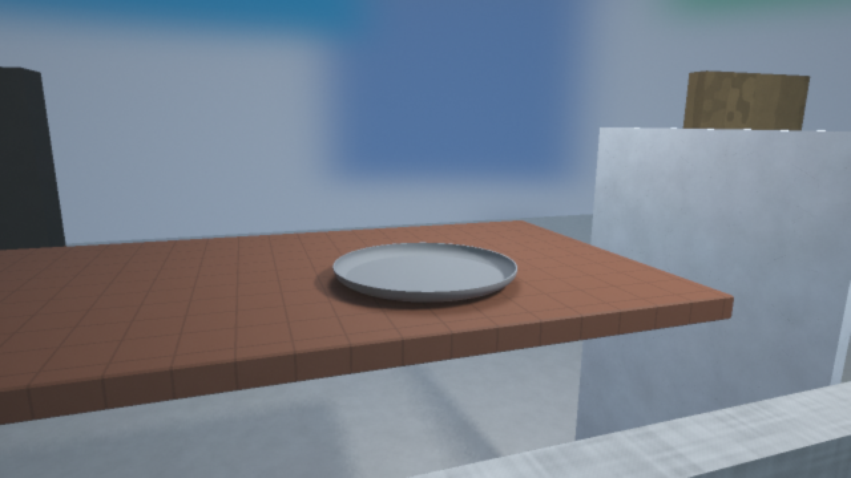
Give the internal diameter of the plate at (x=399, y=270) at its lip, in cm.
22.8 cm
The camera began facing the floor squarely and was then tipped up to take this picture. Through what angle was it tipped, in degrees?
77°
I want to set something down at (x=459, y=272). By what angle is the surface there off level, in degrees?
0°
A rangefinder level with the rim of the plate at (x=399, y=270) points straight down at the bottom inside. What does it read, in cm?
1.6 cm
